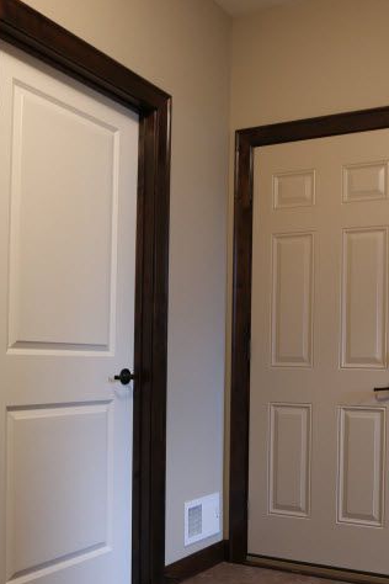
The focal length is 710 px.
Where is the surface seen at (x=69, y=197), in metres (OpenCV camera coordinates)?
(-0.45, -0.34, 2.72)

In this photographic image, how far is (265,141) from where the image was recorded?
3.52 m

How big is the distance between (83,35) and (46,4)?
193 mm

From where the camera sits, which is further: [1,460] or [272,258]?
[272,258]

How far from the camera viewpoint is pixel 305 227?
132 inches

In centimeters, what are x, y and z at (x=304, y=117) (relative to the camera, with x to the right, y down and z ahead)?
(53, -82, 341)

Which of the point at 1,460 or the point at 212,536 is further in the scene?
the point at 212,536

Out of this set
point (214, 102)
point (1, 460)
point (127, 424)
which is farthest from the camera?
point (214, 102)

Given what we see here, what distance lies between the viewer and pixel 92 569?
8.90 ft

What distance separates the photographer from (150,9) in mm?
3096

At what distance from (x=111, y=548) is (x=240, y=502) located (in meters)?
0.80

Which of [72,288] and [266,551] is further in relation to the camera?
[266,551]

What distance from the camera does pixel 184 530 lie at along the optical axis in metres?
3.13

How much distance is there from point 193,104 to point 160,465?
1.64m

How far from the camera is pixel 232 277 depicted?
139 inches

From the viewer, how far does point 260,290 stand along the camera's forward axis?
11.4 feet

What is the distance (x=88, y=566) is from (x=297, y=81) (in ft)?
7.78

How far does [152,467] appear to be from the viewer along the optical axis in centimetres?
293

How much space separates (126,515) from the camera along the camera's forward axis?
2.90m

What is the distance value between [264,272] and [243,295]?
0.15 metres

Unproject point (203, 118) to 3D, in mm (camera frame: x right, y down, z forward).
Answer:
(55, -803, 3432)

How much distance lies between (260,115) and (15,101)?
1.41m

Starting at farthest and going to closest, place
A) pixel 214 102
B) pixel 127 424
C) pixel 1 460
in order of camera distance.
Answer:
pixel 214 102, pixel 127 424, pixel 1 460
